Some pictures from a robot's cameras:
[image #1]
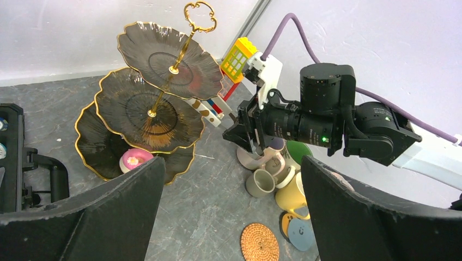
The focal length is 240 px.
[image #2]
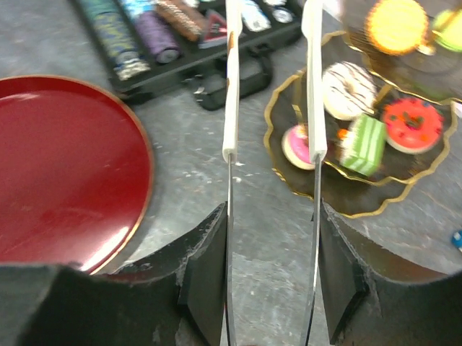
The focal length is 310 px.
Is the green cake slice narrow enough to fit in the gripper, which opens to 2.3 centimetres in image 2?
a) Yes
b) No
b
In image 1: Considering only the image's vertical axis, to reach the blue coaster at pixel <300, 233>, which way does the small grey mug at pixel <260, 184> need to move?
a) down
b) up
a
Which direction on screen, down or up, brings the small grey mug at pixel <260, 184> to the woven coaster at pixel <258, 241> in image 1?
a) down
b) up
a
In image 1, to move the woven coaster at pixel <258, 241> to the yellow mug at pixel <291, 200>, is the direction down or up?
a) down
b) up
b
